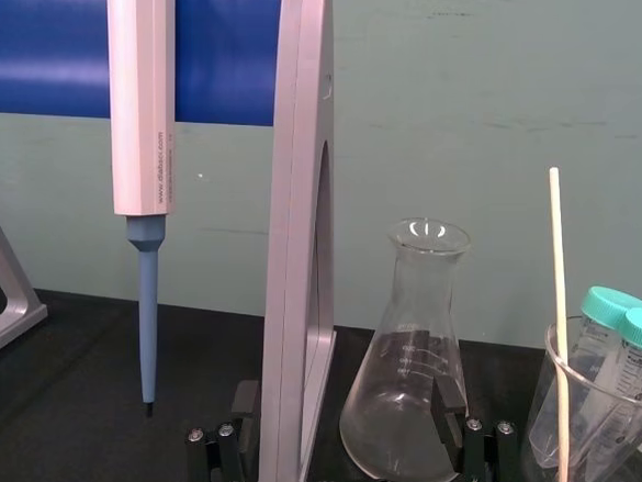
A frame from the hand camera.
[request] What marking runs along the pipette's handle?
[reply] Small dark printed text
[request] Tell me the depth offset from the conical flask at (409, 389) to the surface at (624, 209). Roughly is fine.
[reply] 0.33 meters
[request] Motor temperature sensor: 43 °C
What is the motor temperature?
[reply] 43 °C
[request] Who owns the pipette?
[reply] I can't tell from the photo who owns it.
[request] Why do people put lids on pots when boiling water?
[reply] A lid traps heat, so the water boils faster.
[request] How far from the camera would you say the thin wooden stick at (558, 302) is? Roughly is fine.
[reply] 0.25 meters
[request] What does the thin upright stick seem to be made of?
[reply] Pale wood
